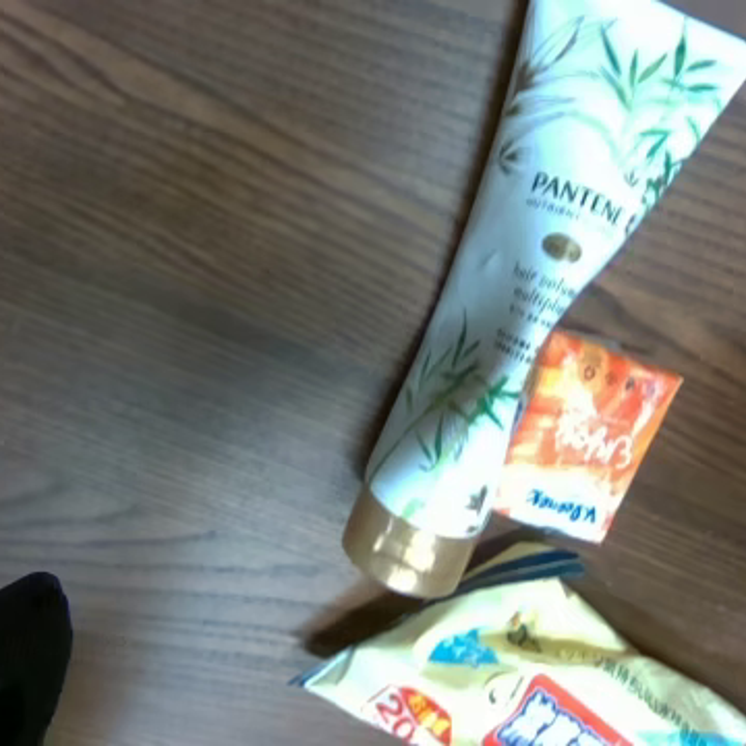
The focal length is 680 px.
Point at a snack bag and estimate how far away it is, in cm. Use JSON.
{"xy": [597, 394], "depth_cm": 24.2}
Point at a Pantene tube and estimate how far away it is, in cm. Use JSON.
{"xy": [630, 73], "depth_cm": 20.5}
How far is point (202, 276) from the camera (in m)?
0.24
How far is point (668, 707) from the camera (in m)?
0.30
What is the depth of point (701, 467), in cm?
29.1
